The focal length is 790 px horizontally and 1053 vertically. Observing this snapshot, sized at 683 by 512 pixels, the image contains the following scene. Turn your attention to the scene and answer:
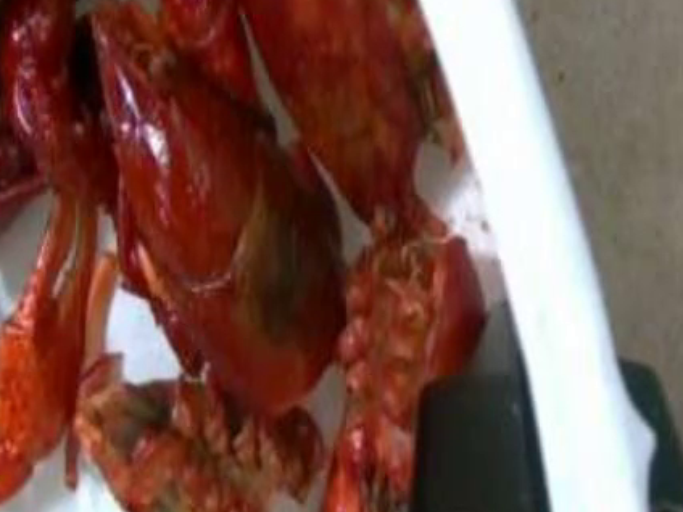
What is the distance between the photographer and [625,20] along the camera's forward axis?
25.77 inches

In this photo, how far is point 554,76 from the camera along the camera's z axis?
2.243ft

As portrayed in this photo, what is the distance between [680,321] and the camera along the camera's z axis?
2.191 feet

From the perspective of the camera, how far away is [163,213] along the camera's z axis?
15.1 centimetres

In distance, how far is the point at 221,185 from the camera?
0.151 metres

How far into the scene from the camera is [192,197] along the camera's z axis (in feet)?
0.494

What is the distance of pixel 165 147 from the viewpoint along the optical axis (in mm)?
151

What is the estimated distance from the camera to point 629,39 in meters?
0.656
